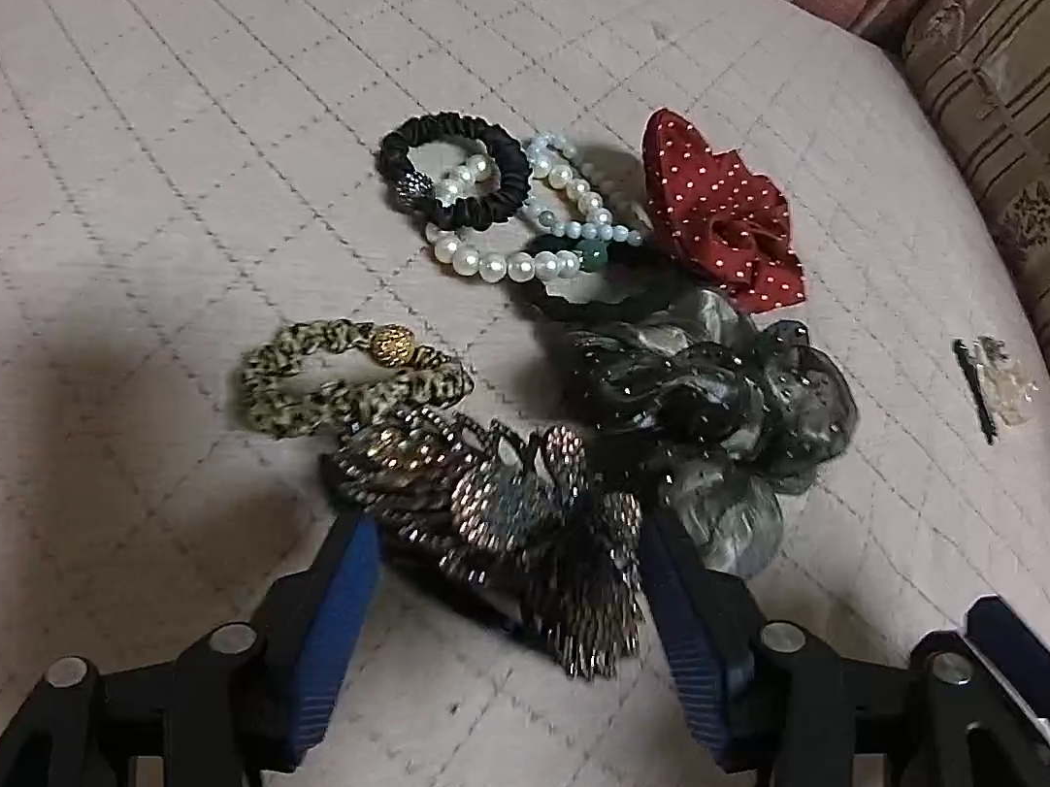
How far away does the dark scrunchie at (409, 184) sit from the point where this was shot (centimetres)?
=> 19.4cm.
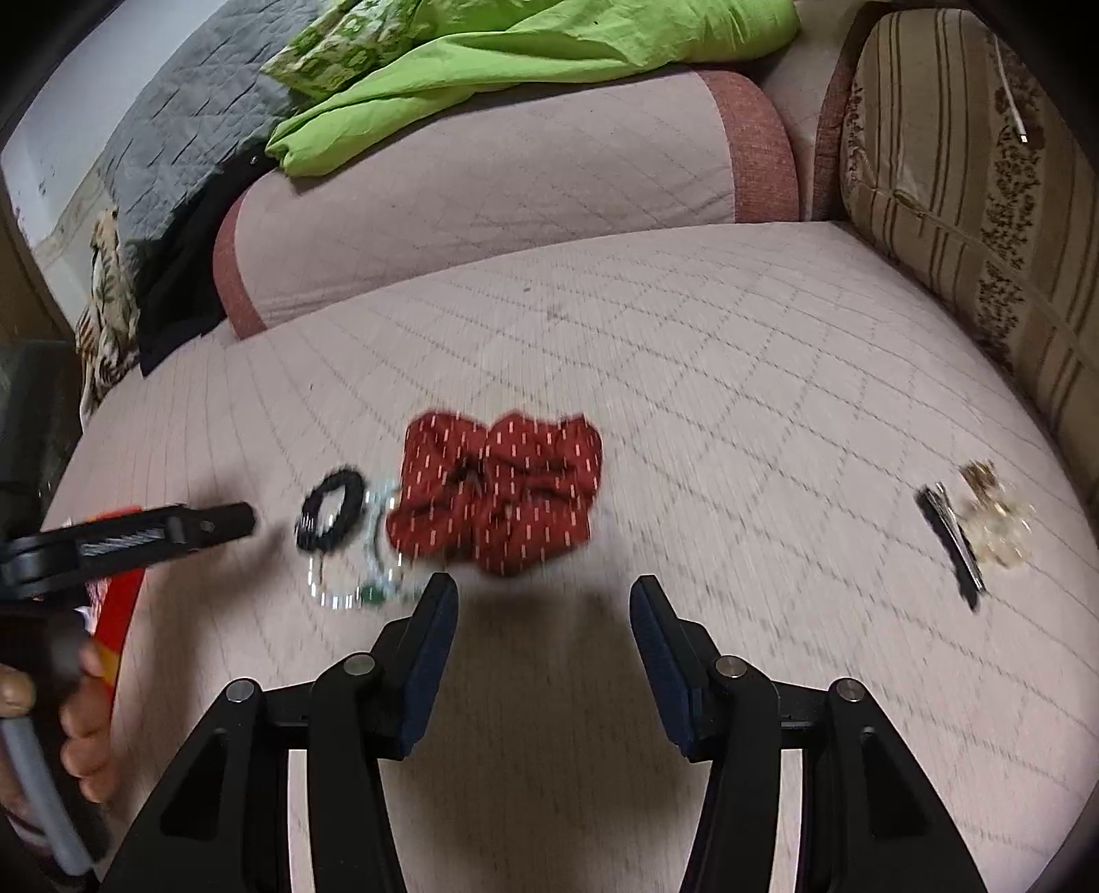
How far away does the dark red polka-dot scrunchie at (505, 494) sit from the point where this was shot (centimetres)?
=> 16.8cm.
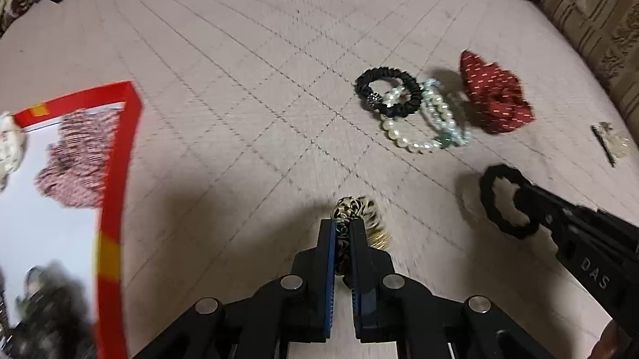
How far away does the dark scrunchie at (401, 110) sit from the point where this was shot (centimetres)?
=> 21.4cm.
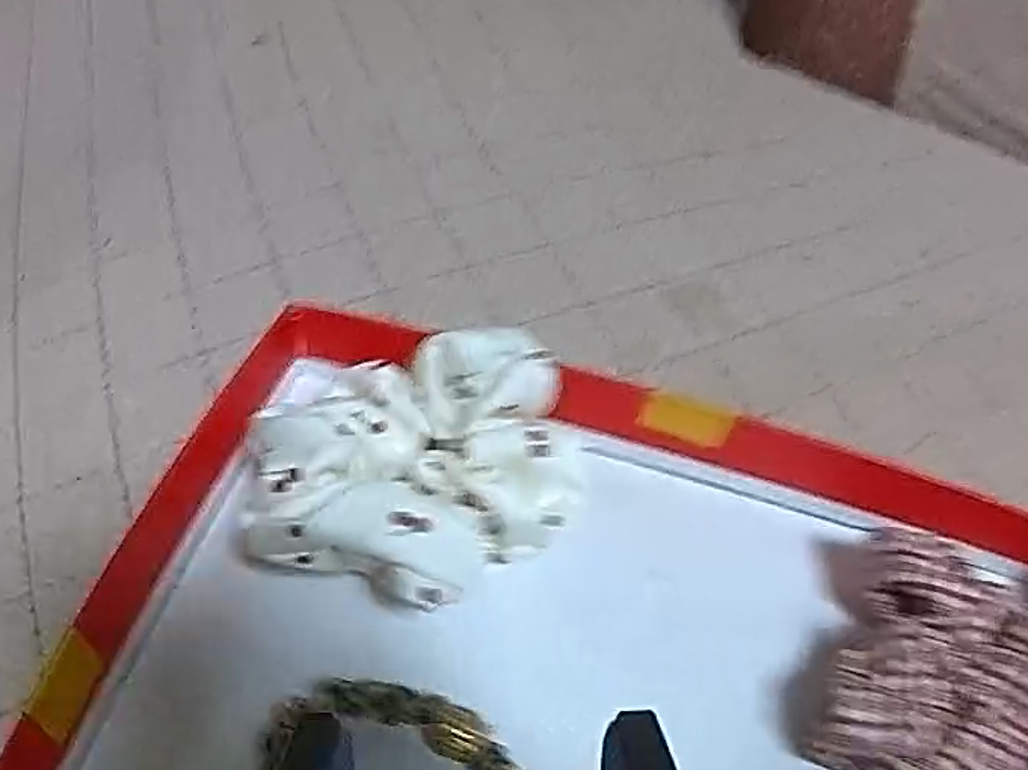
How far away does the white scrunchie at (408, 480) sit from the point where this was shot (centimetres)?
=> 23.2cm.
